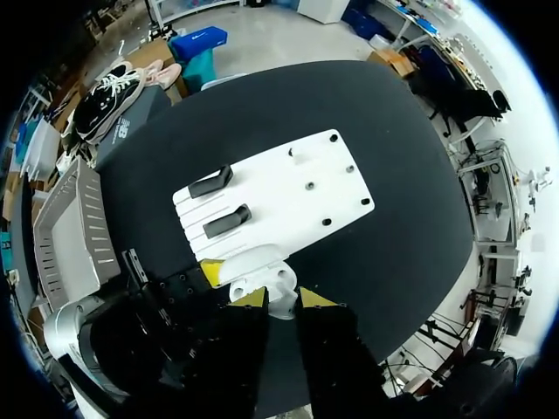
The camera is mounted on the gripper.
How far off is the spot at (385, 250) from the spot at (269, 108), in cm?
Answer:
33.5 cm
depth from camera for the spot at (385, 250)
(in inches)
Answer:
11.9 in
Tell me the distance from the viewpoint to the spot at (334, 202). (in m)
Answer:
0.283 m
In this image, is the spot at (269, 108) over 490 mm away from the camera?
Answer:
no
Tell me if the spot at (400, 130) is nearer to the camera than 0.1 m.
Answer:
no
